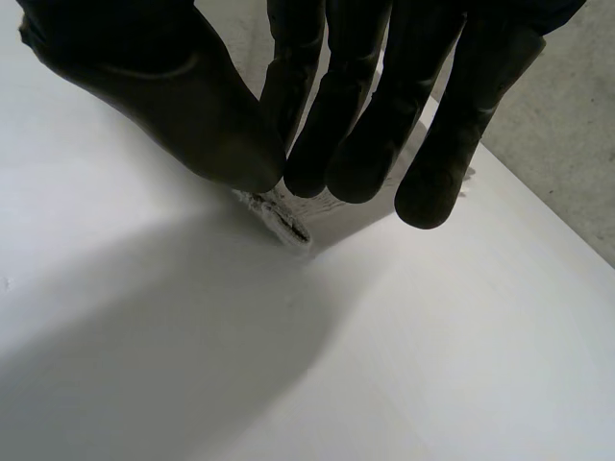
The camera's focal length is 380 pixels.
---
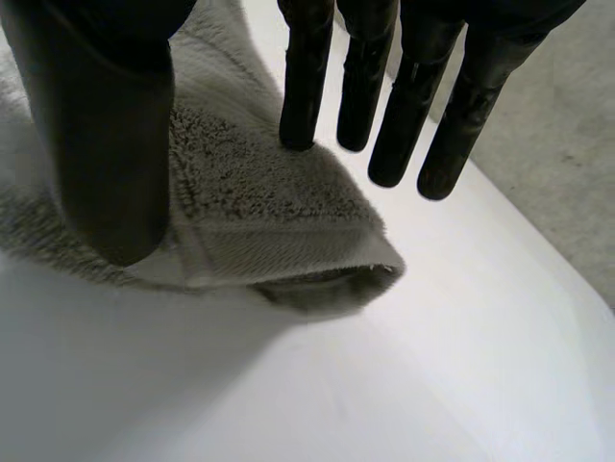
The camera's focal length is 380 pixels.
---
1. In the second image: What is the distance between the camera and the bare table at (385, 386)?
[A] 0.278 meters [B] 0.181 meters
B
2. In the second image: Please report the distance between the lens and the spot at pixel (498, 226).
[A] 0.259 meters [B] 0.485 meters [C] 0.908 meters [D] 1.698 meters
B
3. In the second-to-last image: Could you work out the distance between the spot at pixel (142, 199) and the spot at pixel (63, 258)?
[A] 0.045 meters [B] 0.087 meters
A
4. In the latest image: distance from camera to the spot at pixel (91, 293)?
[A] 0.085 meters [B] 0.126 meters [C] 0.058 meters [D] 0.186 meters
B
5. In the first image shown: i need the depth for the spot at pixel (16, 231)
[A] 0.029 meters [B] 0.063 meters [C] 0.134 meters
C
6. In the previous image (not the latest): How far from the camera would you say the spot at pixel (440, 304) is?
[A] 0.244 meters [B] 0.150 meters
A
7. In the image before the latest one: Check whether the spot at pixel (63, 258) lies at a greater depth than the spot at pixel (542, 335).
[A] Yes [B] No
B
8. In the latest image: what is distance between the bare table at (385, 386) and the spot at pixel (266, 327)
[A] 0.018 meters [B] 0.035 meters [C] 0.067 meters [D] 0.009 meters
C
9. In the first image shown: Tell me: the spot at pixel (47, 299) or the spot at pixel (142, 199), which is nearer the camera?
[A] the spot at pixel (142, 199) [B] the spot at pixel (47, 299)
B
